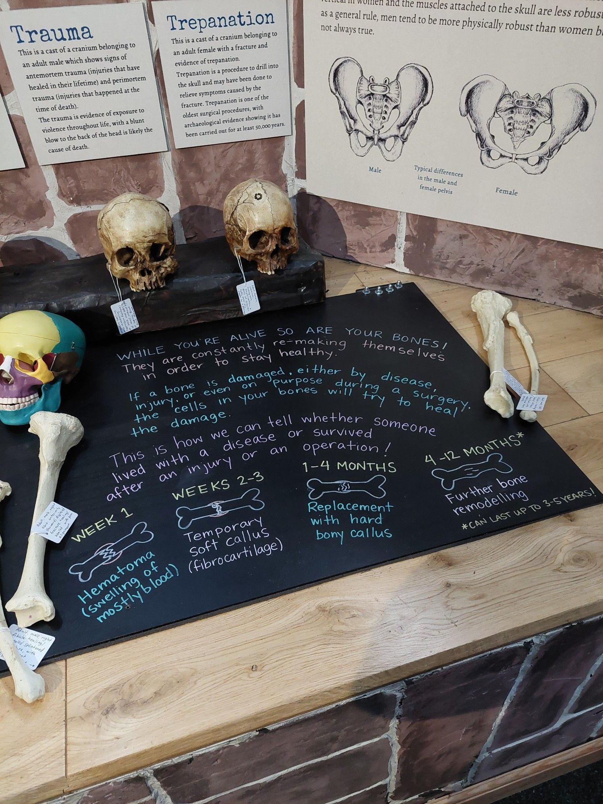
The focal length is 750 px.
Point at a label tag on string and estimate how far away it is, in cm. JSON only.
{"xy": [247, 292], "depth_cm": 114.7}
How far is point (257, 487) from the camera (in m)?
0.915
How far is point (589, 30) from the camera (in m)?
0.965
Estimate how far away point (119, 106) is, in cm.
111.4
